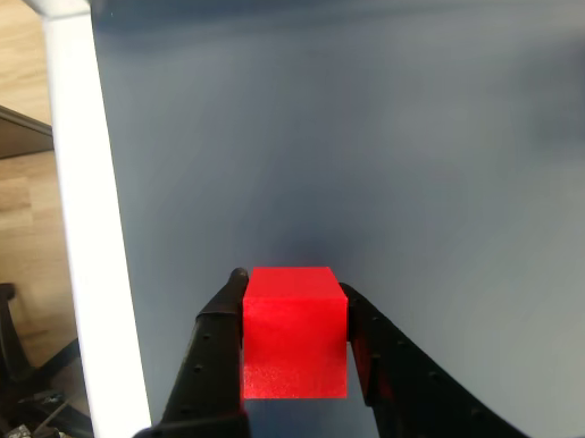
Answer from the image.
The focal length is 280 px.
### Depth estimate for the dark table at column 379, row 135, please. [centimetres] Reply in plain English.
Approximately 20.0 cm.

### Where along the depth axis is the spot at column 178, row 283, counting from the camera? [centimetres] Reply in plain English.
Looks like 19.4 cm.

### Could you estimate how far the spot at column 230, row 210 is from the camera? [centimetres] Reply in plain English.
About 19.5 cm.

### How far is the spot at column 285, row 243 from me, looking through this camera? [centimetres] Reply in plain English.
Looks like 19.8 cm.

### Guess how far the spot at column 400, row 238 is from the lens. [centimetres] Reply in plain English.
Roughly 20.3 cm from the viewpoint.

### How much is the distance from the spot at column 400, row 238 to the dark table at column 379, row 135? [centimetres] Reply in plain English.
I get 7.5 cm.

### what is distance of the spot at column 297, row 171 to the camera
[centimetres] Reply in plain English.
19.8 cm or so.

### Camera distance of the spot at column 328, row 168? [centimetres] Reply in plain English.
Roughly 19.9 cm from the viewpoint.

